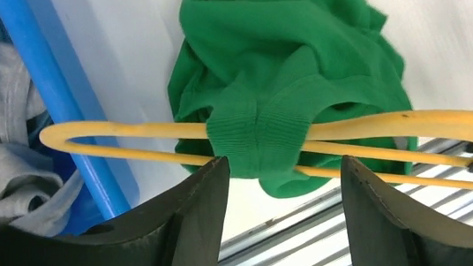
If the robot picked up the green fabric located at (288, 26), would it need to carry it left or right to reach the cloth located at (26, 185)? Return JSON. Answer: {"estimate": "left"}
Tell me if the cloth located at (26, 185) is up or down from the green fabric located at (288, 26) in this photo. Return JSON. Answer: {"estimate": "down"}
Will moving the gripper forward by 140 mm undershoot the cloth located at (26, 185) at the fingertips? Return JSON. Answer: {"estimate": false}
